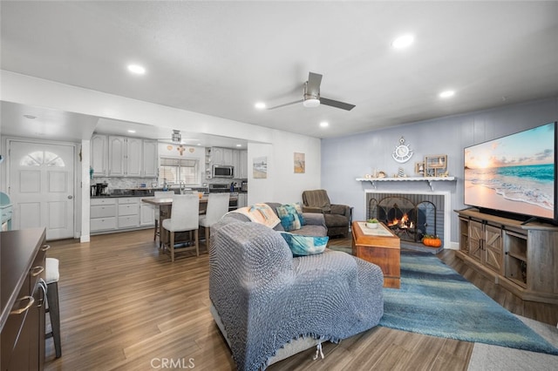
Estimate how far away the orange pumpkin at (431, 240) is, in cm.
409.8
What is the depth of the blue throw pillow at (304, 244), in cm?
172.9
